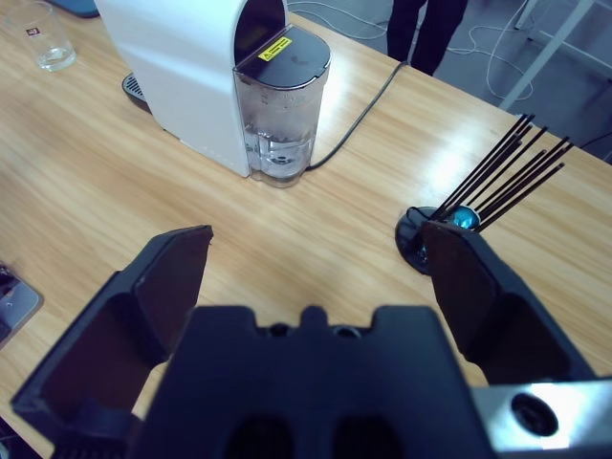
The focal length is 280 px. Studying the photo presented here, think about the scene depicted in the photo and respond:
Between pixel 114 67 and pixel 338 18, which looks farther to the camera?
pixel 338 18

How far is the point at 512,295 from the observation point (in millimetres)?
70

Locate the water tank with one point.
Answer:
(282, 106)

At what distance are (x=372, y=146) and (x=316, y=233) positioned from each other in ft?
0.64

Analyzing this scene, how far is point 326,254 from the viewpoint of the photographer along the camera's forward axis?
0.38 metres

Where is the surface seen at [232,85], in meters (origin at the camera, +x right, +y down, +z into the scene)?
(-0.082, -0.159, 0.287)

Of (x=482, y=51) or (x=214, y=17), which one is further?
(x=482, y=51)

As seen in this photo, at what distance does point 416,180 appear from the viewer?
455 mm

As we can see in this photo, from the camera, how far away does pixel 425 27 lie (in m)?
1.31

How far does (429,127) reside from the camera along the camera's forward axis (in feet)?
1.67

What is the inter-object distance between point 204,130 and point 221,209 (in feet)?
0.35

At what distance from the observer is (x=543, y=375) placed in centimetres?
6.2

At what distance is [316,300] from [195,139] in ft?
0.94

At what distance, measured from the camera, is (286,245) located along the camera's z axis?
384 mm

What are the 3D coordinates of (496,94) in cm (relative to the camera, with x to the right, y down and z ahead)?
(113.8, -92.1, 174.8)

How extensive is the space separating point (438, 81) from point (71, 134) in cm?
65.5

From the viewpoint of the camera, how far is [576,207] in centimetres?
46.3
